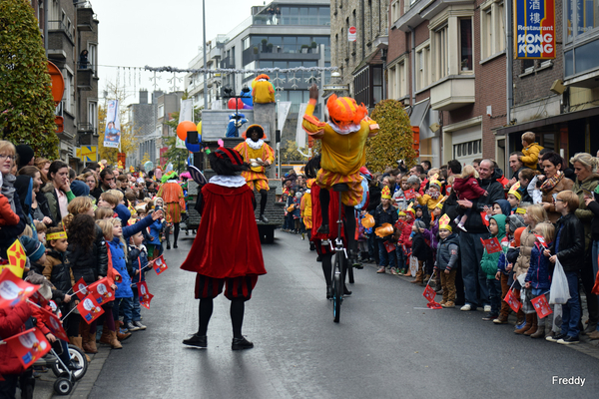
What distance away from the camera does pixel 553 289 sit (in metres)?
8.09

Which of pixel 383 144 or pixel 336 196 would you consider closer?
pixel 336 196

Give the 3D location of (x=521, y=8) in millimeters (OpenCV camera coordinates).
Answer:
(5393, -4642, 18828)

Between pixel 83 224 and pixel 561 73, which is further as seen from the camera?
pixel 561 73

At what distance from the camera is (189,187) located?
2125 centimetres

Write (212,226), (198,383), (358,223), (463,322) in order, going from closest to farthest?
(198,383) < (212,226) < (463,322) < (358,223)

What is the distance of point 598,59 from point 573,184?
299 inches

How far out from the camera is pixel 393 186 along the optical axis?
50.4 ft

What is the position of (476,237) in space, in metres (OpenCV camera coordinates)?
(2.34, 0.51, 10.25)

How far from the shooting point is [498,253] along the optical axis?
9.51 meters

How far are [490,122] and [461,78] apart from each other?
2.41m

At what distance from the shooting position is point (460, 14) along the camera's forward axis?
26.2 m

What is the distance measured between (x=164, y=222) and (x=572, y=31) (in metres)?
10.0

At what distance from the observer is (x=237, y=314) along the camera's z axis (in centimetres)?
780

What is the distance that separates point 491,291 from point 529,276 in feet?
3.60

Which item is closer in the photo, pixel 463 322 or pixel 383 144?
pixel 463 322

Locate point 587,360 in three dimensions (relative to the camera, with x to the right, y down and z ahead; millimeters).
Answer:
(2671, 1495, 7191)

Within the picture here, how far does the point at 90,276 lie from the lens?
7504 mm

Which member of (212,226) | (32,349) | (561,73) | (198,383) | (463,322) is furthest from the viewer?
(561,73)

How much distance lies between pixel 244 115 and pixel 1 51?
1180 centimetres

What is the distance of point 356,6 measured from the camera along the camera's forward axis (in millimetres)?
43781

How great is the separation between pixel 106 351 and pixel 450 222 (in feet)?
16.8

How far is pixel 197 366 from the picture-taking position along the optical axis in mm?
7109
